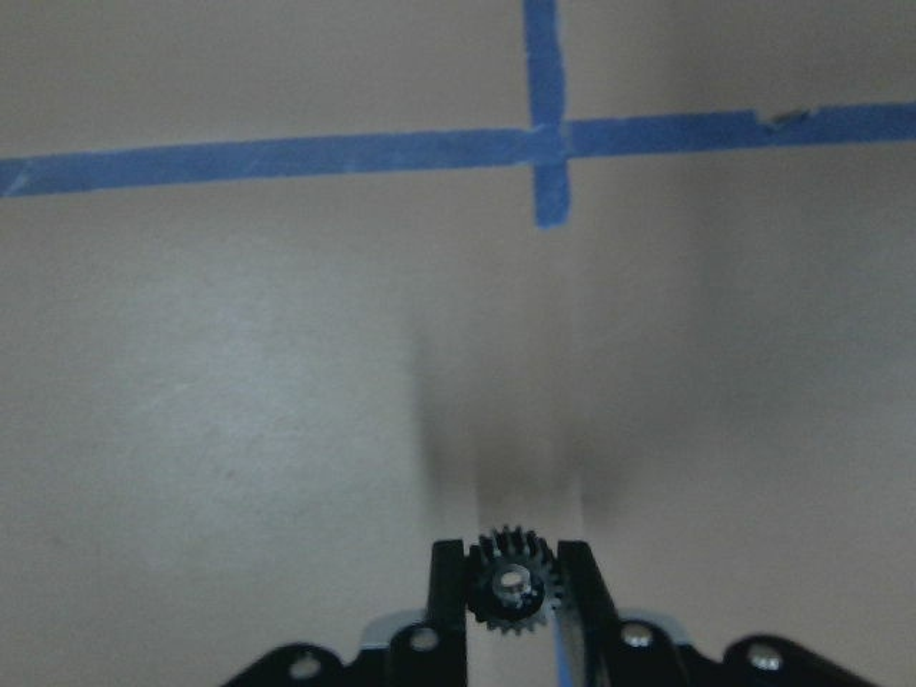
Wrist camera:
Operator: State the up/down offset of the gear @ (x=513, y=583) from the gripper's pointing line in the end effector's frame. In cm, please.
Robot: up by 0.7 cm
